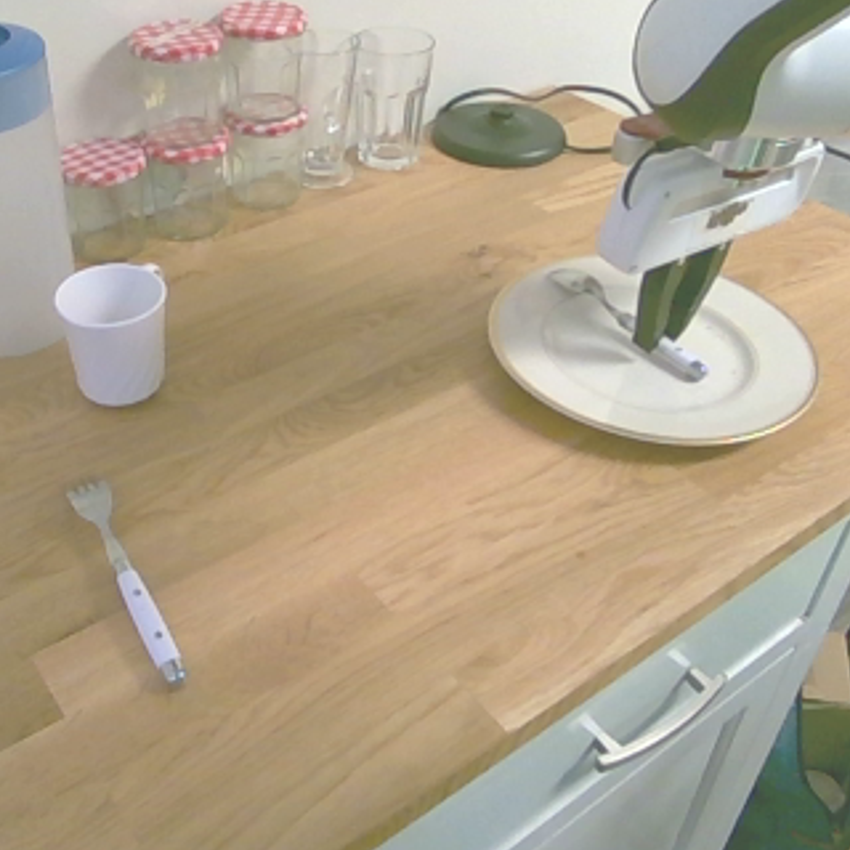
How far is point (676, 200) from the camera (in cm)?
70.8
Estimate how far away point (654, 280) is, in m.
0.792
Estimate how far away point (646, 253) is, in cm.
72.0
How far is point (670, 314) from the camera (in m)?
0.801
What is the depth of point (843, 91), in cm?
56.4
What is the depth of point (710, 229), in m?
0.748
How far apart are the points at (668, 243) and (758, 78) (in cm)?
19.5
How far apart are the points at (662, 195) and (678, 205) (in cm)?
3.0
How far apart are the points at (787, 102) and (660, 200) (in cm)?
13.5
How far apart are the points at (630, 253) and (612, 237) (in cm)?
1.7
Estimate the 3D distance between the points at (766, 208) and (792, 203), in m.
0.034
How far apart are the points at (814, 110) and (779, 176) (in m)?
0.209
